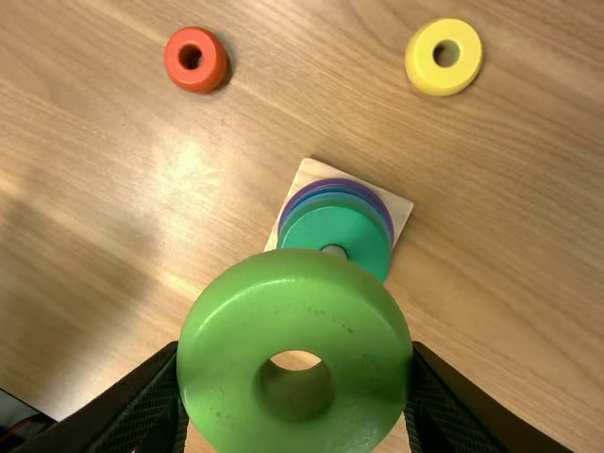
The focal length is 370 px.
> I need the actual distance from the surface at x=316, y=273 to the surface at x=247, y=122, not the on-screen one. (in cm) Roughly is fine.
Around 22 centimetres
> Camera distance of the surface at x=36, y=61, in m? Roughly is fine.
Around 0.28 metres
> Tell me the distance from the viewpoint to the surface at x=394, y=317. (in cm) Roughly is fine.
Around 8 centimetres
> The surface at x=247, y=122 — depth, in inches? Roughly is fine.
Around 11 inches
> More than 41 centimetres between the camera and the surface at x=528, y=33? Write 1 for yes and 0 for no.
0
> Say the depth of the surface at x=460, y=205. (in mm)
Around 268 millimetres
